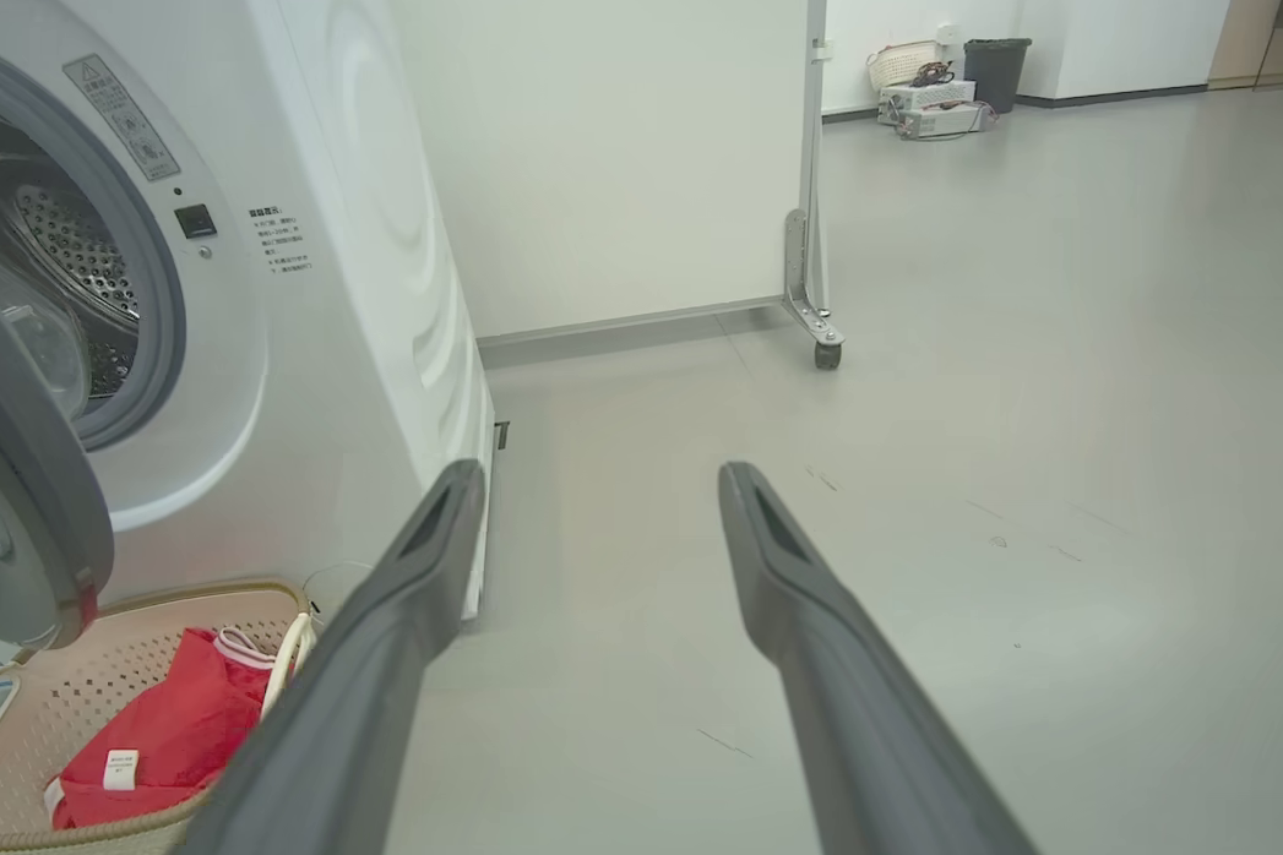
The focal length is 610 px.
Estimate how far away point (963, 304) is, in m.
1.169
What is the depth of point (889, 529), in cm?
72.4
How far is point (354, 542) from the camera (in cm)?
58.7
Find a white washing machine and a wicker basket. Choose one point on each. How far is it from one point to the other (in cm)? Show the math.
White washing machine: at (113, 174), depth ≈ 40.4 cm
Wicker basket: at (897, 60), depth ≈ 300.6 cm
Difference across the image ≈ 271.8 cm
Depth difference = 300.6 − 40.4 = 260.2 cm
Total distance = √(difference across the image² + depth difference²) = √(271.8² + 260.2²) = 376.3 cm
